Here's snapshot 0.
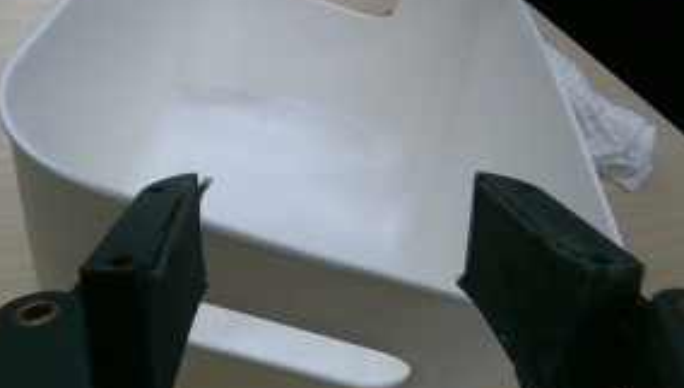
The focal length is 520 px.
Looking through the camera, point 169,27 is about 301 millimeters away.
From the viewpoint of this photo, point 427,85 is 373 millimeters away.
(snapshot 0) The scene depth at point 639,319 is 71 millimeters.
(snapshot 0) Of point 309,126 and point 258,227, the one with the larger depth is point 309,126.
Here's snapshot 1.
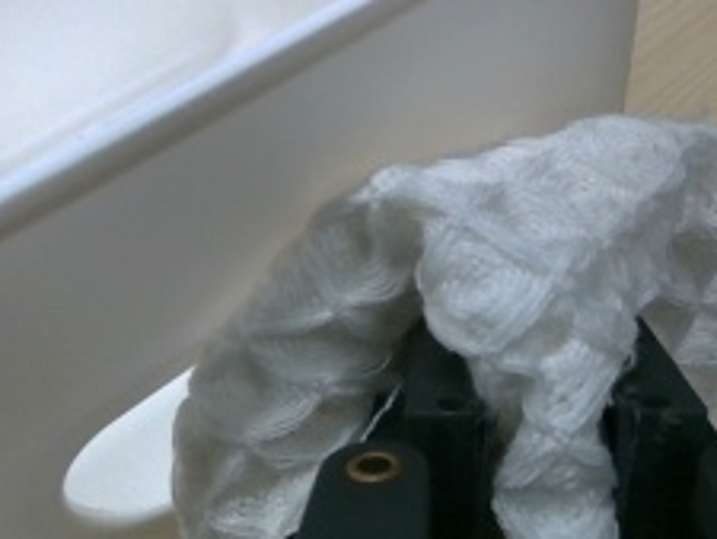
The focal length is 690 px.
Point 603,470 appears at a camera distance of 76 millimeters.
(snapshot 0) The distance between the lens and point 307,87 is 388 millimeters.
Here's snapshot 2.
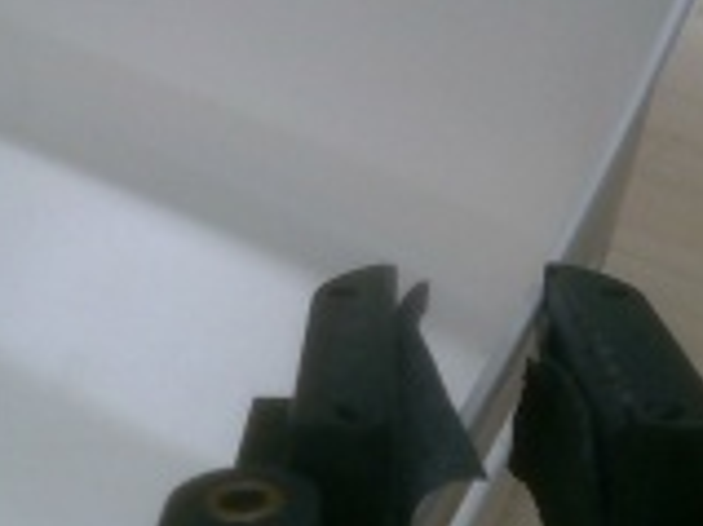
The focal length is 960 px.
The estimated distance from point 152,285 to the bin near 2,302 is 42 millimeters.
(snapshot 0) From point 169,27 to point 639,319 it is 293 millimeters.
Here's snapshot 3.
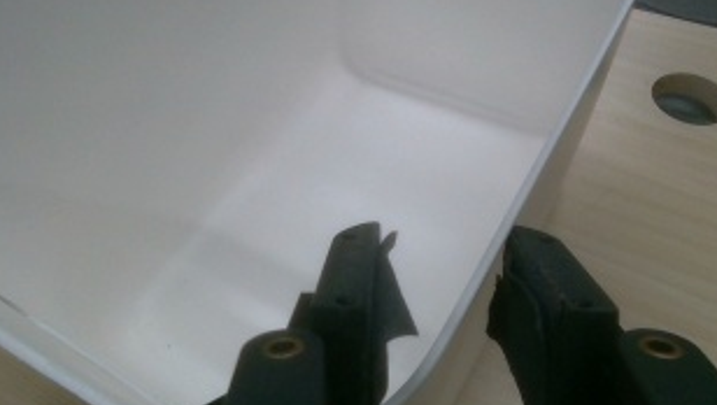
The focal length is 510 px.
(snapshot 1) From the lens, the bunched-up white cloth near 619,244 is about 83 millimeters away.
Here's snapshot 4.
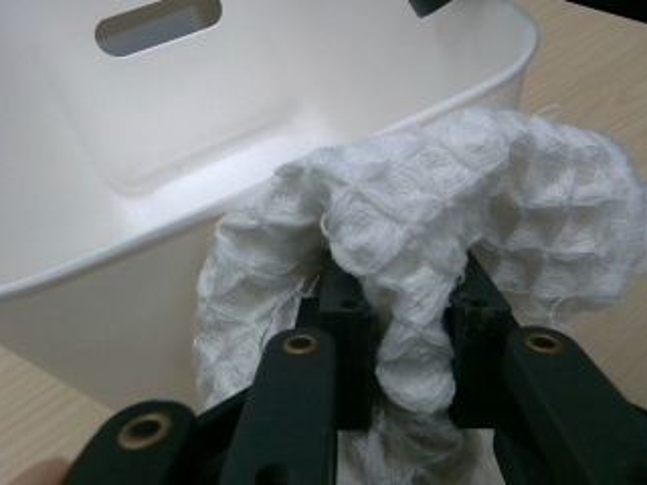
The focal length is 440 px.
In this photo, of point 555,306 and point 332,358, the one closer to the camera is point 332,358.
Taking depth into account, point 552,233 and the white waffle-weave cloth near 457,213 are 27 millimeters apart.
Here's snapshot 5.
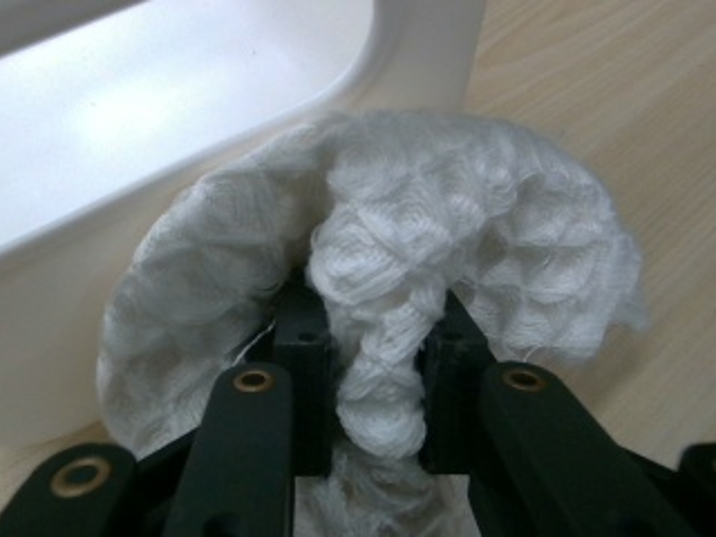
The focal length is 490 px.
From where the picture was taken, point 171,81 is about 219 millimeters away.
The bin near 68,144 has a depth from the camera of 201 millimeters.
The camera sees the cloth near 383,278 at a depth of 81 millimeters.
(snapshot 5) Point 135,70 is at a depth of 225 millimeters.
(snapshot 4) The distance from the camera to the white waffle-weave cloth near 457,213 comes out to 82 millimeters.
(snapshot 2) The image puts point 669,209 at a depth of 283 millimeters.
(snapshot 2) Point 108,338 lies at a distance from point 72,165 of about 62 millimeters.
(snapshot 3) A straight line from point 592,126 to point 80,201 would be 283 millimeters long.
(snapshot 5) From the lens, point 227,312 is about 94 millimeters away.
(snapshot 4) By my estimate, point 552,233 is 93 millimeters from the camera.
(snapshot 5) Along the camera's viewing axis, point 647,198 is 180 millimeters out.
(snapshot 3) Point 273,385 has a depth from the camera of 61 millimeters.
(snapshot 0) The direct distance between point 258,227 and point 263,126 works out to 91 millimeters.
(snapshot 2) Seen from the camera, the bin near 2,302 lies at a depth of 274 millimeters.
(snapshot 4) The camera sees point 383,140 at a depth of 91 millimeters.
